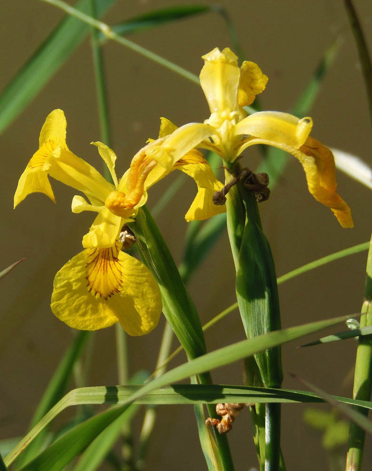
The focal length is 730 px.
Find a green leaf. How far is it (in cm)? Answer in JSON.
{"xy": [180, 375], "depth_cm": 31.0}
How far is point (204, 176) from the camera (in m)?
0.404
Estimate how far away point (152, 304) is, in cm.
36.8
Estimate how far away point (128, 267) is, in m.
0.374
